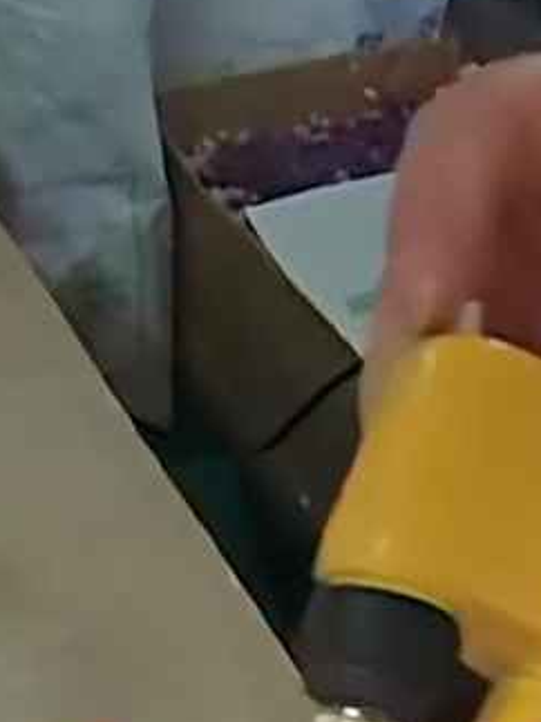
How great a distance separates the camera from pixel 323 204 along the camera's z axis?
2.930ft

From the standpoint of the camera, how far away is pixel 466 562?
0.16 metres

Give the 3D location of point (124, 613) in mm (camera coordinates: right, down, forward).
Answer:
(-37, 63, 341)

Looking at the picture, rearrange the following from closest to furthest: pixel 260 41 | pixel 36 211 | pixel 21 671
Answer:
pixel 21 671
pixel 36 211
pixel 260 41

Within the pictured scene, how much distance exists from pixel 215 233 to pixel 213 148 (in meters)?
0.09

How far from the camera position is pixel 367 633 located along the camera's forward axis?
161 mm

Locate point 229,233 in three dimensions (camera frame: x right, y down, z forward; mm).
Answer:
(-25, -77, 855)

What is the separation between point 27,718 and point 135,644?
3.3 cm

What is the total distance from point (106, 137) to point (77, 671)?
596 mm

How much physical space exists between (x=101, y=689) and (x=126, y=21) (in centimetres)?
52.1

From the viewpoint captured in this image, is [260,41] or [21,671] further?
[260,41]

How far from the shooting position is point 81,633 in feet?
1.09

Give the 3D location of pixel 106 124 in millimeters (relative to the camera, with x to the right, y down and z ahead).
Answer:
(-101, -144, 865)

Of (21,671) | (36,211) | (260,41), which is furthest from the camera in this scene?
(260,41)

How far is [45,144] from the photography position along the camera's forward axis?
0.84m

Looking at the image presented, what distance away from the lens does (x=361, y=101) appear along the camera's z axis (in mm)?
997

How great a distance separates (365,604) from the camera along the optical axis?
162 millimetres

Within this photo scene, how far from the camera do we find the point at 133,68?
0.82 metres

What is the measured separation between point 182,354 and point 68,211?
11.0 centimetres

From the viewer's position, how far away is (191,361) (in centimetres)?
78.3

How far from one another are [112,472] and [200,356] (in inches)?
15.71

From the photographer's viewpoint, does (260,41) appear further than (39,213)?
Yes
